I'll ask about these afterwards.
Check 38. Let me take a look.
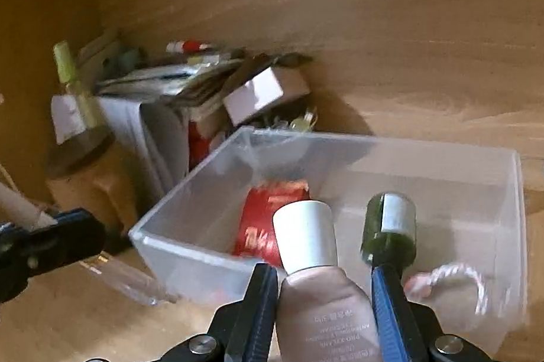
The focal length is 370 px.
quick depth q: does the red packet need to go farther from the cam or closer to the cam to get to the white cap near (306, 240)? Closer
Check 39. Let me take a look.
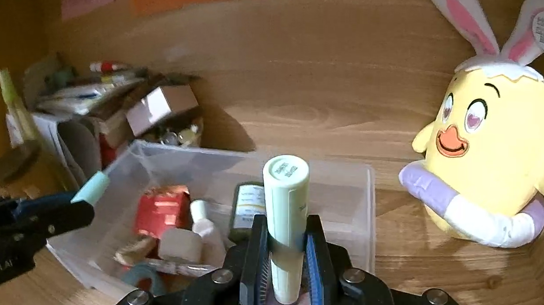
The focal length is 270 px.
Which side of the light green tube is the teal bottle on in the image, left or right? Left
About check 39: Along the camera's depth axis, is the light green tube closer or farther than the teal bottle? Closer
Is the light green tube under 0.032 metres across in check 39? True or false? True
